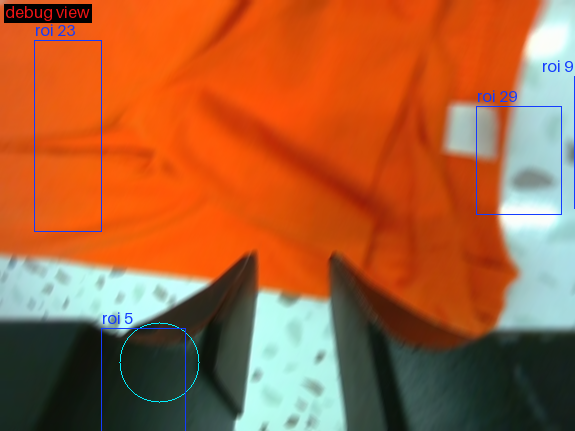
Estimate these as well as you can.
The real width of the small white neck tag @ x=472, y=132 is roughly 27 mm.
